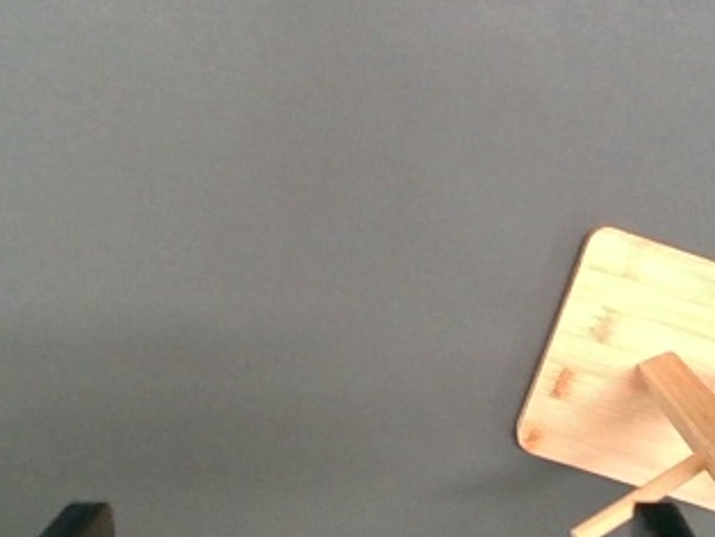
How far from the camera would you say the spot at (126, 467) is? approx. 61.9 centimeters
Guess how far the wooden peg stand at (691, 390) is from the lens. approx. 50.8 centimeters
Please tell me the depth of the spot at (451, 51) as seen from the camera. approx. 55.0 centimeters
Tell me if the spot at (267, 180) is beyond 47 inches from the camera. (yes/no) no
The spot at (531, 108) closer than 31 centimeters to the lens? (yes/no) no
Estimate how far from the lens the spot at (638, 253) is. approx. 55.8 centimeters
